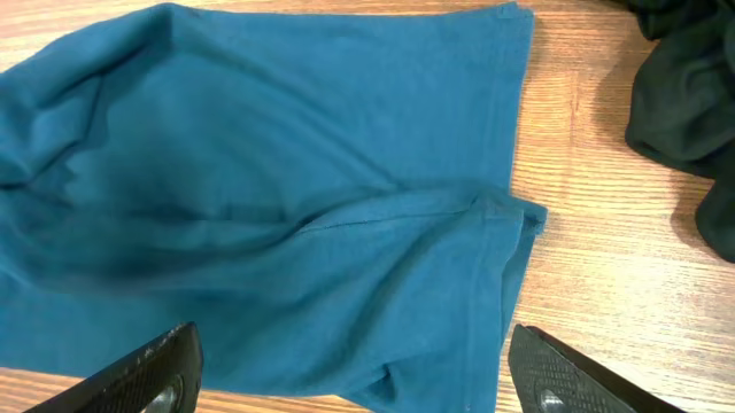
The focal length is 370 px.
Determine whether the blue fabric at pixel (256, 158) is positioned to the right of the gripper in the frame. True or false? false
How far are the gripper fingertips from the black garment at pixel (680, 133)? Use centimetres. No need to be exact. roughly 25 centimetres
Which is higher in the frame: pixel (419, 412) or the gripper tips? the gripper tips
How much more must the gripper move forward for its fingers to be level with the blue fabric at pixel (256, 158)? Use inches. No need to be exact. roughly 8 inches
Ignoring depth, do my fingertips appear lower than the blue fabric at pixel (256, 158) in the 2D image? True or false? true
